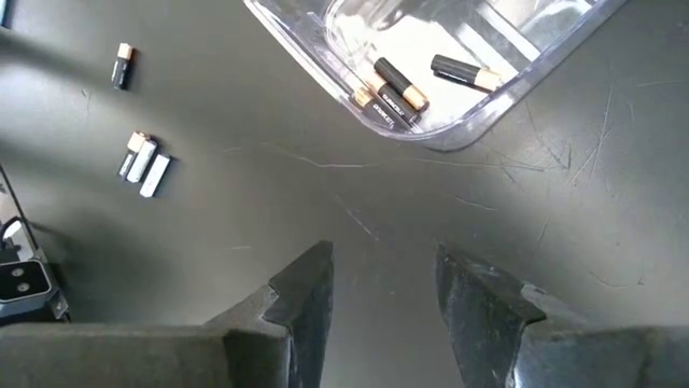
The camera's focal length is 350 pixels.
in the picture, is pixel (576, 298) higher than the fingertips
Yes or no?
No.
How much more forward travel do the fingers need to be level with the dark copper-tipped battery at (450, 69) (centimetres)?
Approx. 14.1 cm.
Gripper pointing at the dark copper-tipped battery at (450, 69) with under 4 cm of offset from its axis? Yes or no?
No.
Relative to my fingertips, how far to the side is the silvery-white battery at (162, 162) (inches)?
Left: 7.0 in.
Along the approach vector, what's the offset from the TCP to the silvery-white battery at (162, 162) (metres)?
Approx. 0.210 m.
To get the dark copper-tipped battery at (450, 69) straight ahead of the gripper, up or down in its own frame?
Up.
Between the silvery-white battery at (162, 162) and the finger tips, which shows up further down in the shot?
The finger tips.
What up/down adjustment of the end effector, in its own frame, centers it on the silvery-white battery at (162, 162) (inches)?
Down: 1.0 in.
